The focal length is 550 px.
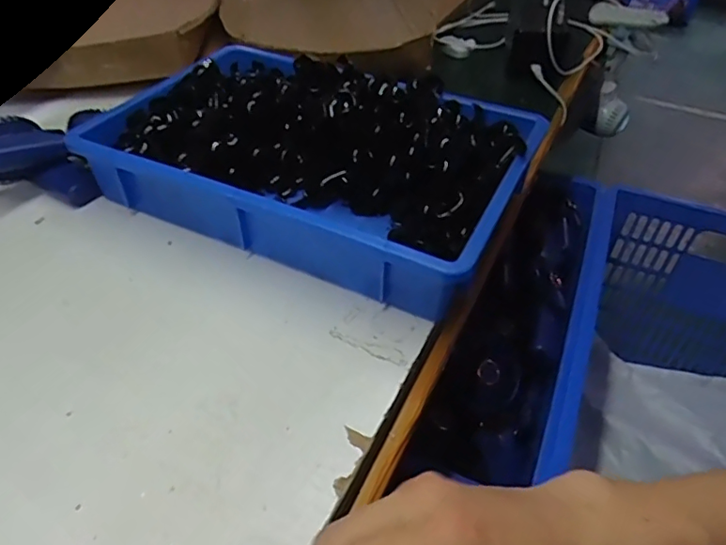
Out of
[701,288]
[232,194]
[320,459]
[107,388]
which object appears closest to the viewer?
[320,459]

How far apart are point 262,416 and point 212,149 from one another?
312mm

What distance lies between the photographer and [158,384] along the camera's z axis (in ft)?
1.43

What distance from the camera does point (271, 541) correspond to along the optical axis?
0.35 m

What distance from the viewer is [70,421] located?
41.0cm

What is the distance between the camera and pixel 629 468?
3.301 ft

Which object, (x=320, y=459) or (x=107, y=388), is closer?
(x=320, y=459)

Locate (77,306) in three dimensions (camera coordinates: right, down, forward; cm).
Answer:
(-26.6, 3.2, 51.1)

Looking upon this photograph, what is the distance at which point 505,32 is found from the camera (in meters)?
1.05

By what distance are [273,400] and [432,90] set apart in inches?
16.07

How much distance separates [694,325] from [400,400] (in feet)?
3.07

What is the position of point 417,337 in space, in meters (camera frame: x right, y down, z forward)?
(0.047, 0.056, 0.470)

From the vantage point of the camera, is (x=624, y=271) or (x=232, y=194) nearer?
(x=232, y=194)

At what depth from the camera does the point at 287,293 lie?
1.680 ft

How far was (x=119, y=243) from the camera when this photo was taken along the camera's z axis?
0.58 metres

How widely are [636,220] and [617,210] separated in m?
0.04

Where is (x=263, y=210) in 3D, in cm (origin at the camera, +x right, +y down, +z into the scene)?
(-8.8, -5.5, 48.3)

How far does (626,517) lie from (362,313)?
28.1 centimetres

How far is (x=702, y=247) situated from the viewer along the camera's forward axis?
100.1 centimetres

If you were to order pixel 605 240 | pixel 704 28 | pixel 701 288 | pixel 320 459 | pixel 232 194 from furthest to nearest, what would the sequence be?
pixel 704 28, pixel 701 288, pixel 605 240, pixel 232 194, pixel 320 459

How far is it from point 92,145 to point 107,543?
379mm

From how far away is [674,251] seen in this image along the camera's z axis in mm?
1032
